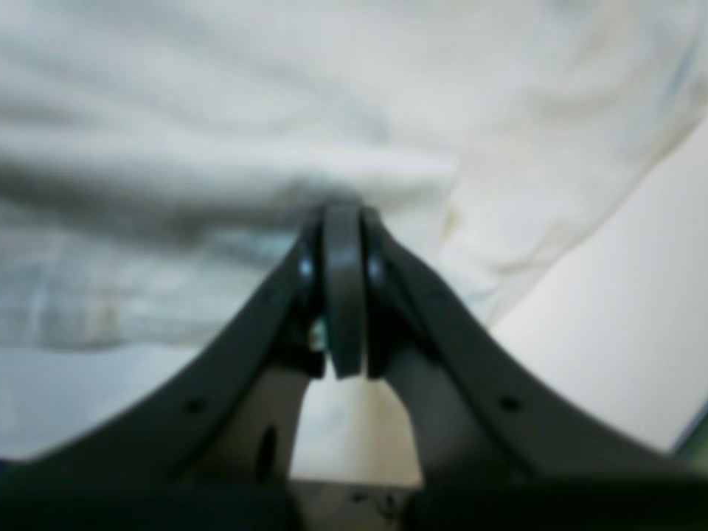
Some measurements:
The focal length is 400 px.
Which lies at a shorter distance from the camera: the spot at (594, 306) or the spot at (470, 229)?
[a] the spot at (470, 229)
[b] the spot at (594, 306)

[a] the spot at (470, 229)

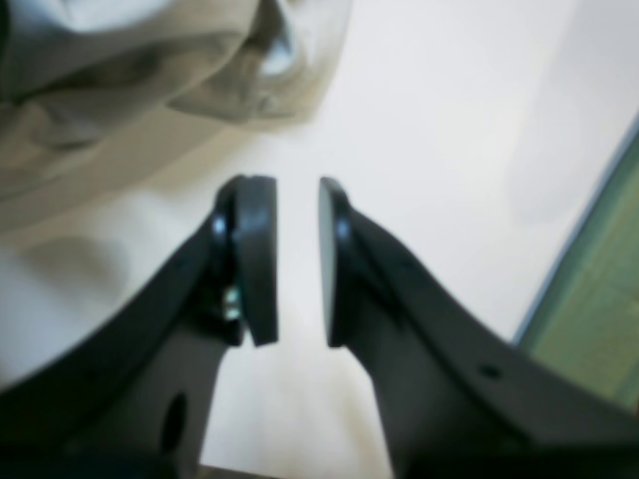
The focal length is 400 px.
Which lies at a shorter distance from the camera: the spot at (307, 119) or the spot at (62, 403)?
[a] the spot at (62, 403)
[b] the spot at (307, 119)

[a] the spot at (62, 403)

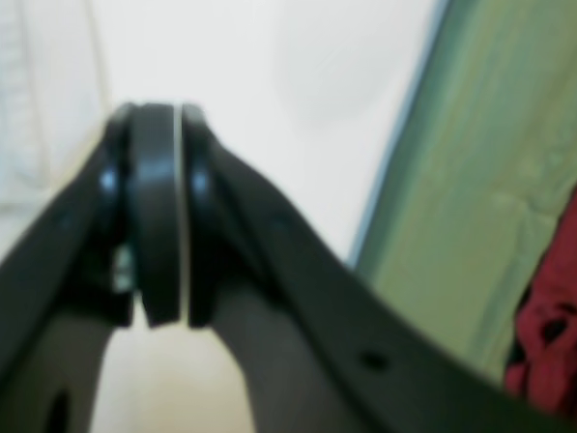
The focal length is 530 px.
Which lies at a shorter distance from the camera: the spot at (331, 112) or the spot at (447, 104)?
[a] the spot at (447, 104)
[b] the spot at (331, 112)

[b] the spot at (331, 112)

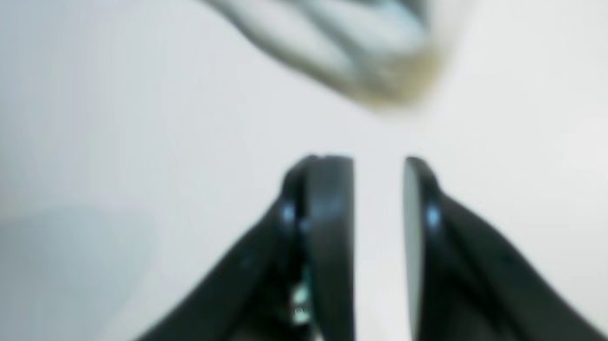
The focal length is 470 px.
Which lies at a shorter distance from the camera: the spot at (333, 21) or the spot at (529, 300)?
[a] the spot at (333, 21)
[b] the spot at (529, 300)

[b] the spot at (529, 300)

